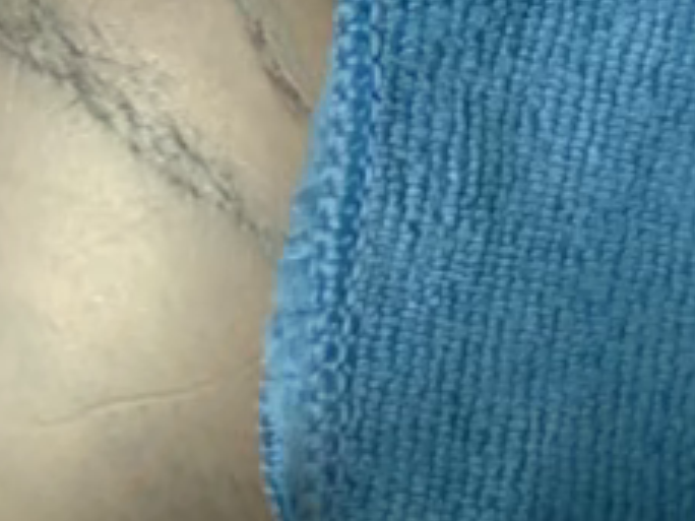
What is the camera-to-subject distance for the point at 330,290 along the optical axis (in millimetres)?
108

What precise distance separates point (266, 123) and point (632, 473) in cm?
5.8

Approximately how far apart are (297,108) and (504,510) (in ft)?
0.17

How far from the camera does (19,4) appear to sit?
12.5 cm

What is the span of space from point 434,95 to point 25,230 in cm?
5.9

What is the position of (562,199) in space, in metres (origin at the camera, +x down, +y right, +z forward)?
(-0.006, 0.022, 0.101)

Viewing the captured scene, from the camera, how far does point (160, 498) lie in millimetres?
131

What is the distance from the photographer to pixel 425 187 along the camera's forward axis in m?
0.10

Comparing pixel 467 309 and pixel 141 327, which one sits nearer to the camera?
pixel 467 309

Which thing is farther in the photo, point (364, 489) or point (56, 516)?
point (56, 516)

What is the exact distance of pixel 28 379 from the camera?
133 millimetres

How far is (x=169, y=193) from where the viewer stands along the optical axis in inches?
4.87

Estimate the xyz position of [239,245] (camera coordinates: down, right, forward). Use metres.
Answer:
(-0.002, -0.013, 0.122)

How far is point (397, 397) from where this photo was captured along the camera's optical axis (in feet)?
0.35

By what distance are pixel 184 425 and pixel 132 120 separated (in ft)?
0.13

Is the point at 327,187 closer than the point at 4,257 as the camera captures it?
Yes

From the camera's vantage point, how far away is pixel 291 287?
0.11 m

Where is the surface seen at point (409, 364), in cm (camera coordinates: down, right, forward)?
(1.1, 0.7, 10.7)

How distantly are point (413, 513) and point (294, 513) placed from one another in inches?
0.55

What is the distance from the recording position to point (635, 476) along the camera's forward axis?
0.10 metres
